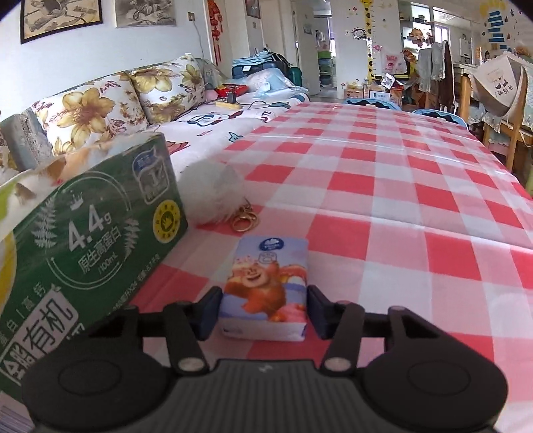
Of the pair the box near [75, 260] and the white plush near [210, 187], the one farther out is the white plush.
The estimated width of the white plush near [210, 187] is 5.6 centimeters.
